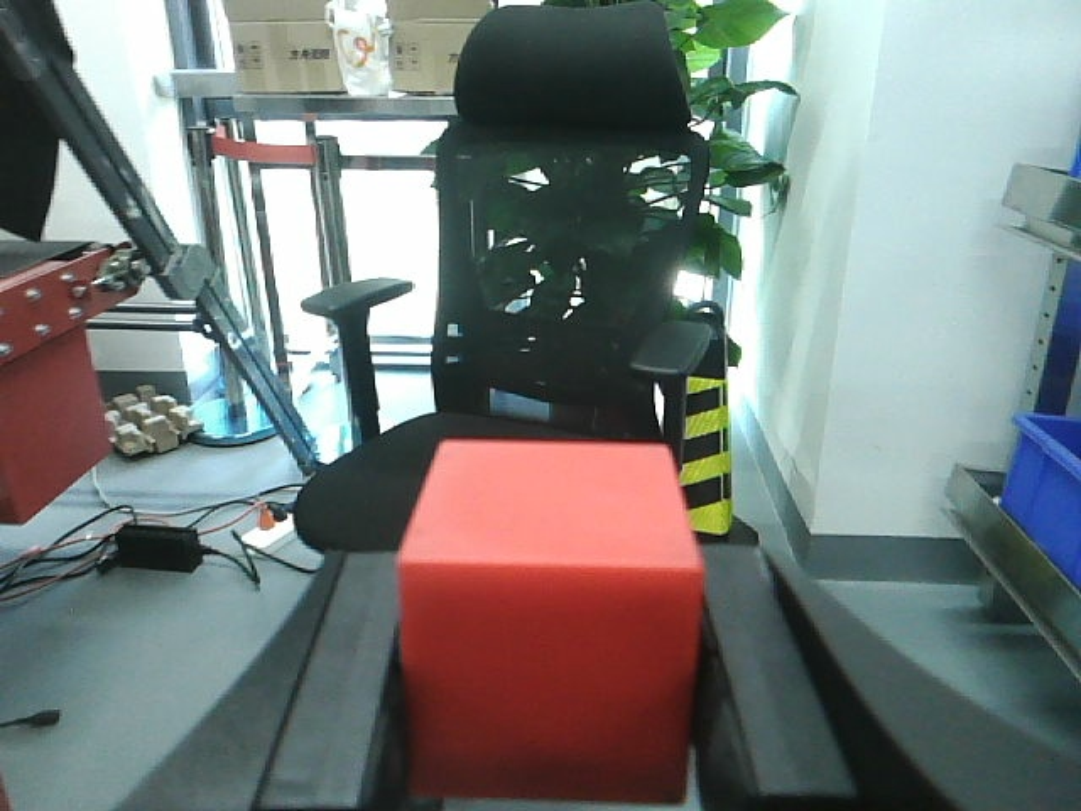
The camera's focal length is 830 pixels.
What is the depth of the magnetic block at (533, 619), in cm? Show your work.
Actual size ≈ 3.0 cm
Endpoints: (403, 618), (700, 622)
Apparent size = √((700 - 403)² + (622 - 618)²) = 297 px
Distance = focal length × actual size / apparent size = 830 × 3.0 / 297 = 8.4 cm
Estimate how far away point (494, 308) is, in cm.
147.5
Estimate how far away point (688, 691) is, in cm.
8.8
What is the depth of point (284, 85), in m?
2.014
